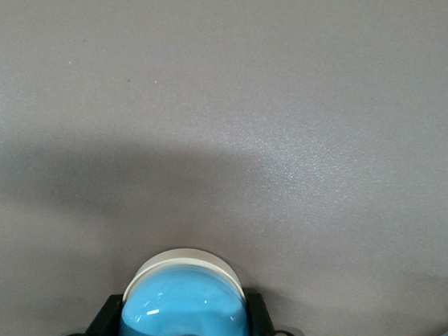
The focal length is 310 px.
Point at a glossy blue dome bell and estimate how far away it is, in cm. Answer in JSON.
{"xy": [184, 325], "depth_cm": 12.1}
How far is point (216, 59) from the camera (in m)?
0.145
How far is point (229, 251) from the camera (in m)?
0.151
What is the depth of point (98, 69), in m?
0.146
